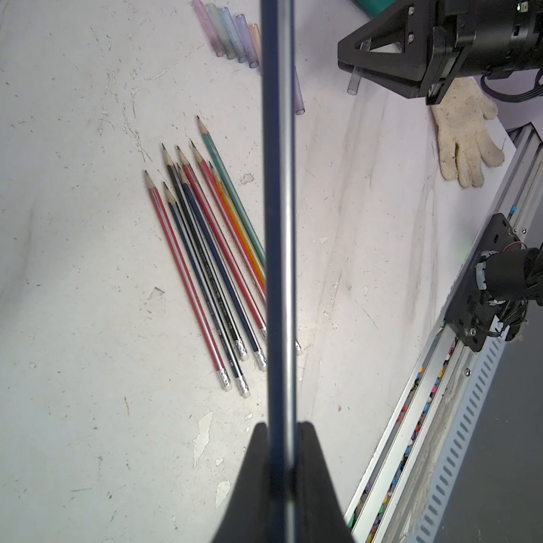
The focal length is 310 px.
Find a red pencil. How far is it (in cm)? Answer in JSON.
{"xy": [150, 185], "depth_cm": 25.3}
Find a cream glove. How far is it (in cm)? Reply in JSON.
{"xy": [467, 145], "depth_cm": 44.5}
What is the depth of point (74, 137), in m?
0.235
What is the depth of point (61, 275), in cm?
22.1
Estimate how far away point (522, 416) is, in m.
0.449
